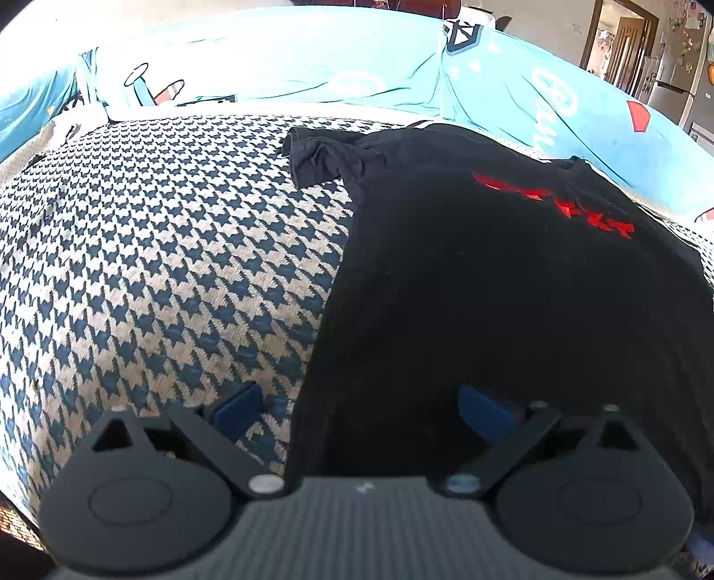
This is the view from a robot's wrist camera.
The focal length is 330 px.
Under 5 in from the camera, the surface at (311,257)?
No

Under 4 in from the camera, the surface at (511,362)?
No

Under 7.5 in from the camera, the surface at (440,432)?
Yes

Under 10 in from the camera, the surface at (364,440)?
Yes

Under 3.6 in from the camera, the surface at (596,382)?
No

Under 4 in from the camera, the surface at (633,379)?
No

